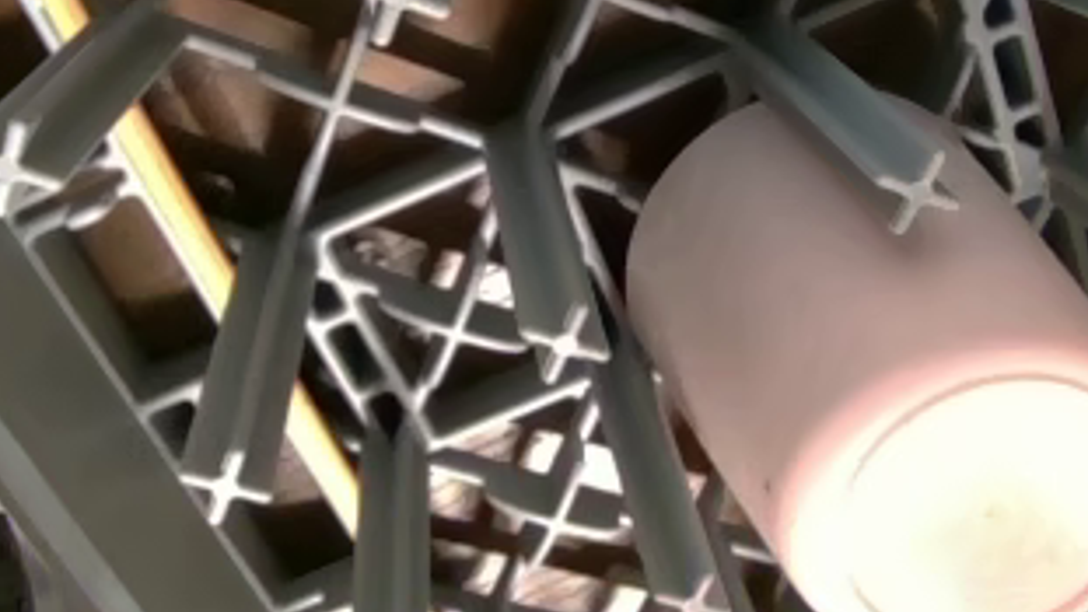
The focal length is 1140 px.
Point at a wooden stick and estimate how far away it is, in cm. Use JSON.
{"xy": [197, 246], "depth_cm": 22.6}
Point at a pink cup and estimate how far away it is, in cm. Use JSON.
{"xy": [911, 389], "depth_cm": 14.9}
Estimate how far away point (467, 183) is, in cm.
24.1
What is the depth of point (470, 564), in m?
0.276
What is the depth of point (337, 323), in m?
0.238
